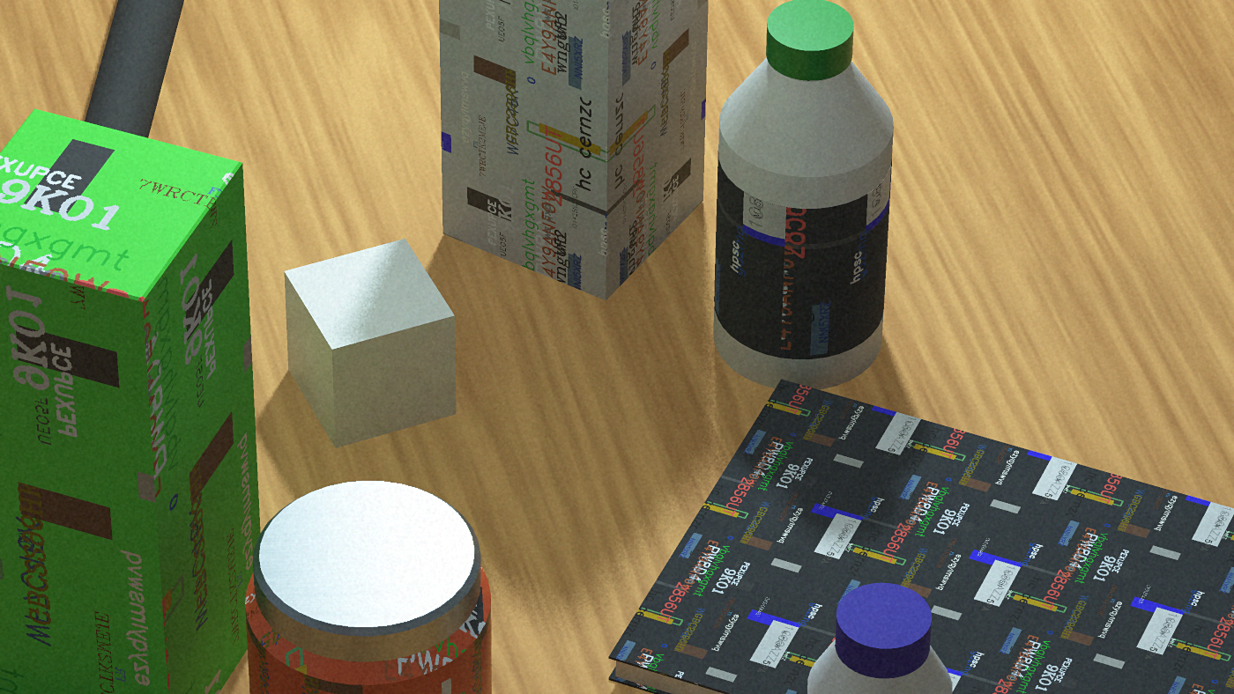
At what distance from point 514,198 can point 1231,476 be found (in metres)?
0.280

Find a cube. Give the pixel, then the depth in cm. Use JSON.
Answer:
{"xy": [370, 343], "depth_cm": 184.0}

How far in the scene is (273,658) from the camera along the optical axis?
164.8cm

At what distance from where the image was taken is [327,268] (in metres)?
1.868

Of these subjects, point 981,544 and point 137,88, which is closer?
point 981,544

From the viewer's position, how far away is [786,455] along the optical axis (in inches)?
72.72

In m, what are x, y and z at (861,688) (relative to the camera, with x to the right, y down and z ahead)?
(0.077, 0.107, 1.655)

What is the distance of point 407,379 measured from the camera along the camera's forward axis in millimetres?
1858

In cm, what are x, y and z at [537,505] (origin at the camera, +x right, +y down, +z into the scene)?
(-2.8, 5.5, 184.3)

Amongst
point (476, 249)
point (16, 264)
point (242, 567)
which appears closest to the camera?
point (16, 264)

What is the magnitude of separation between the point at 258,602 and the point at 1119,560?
1.063ft

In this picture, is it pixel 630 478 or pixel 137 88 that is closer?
pixel 630 478

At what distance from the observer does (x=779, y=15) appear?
1.824 meters

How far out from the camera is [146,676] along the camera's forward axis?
1.721 meters

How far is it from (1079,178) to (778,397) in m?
0.182

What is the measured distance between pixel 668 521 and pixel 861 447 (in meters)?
0.074

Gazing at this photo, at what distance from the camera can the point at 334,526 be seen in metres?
1.664

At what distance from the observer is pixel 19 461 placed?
1.679 m
